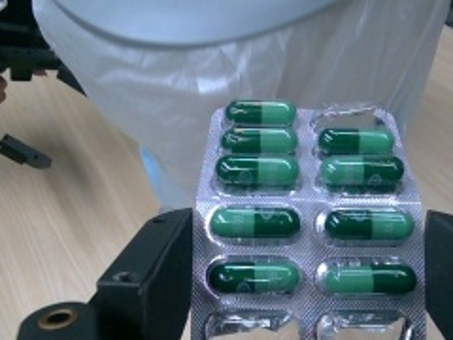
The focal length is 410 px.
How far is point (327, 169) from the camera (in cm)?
9.0
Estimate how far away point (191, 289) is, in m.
0.088
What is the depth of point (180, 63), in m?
0.161
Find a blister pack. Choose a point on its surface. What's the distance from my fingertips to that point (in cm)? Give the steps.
Where the fingertips would meet: at (299, 231), depth ≈ 11.2 cm
Blister pack: at (308, 316), depth ≈ 8.3 cm
Ahead = object depth − fingertip depth = 8.3 − 11.2 = -2.9 cm
Right of the fingertips ≈ -0.1 cm
Down from the fingertips ≈ 1.5 cm
Distance = √(ahead² + right² + down²) = √((-2.9)² + (-0.1)² + 1.5²) = 3.3 cm
